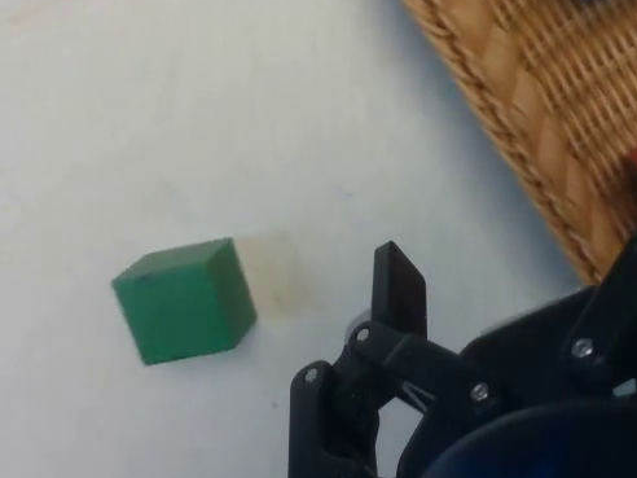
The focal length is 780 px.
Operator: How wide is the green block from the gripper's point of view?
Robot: ~6.4 centimetres
